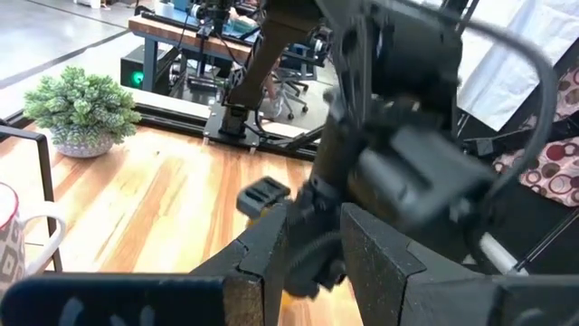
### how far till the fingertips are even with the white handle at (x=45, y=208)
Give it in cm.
11 cm along the approach axis.

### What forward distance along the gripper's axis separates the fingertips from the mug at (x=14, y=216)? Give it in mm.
Approximately 89 mm.

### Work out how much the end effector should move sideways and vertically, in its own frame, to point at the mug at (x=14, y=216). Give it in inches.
It's 8 in left and 2 in down in the gripper's frame.

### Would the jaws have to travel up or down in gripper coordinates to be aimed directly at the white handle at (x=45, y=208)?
Shift down.

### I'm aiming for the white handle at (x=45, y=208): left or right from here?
Confirmed: left.

